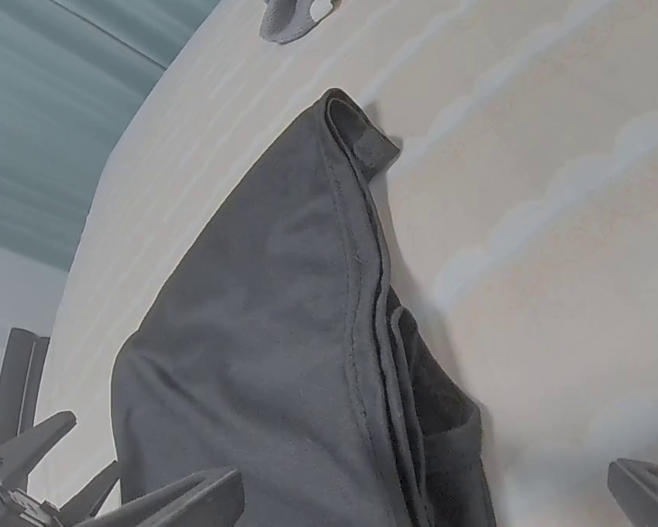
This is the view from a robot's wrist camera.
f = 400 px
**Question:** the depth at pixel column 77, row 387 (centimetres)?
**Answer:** 58.9 cm

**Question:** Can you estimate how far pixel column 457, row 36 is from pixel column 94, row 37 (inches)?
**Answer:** 70.2 in

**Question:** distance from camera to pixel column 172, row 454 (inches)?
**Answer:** 9.1 in

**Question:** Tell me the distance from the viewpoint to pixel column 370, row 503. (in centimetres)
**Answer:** 11.5 cm

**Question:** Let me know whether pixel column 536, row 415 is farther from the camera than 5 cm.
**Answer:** yes

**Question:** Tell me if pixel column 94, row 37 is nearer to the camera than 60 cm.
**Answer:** no

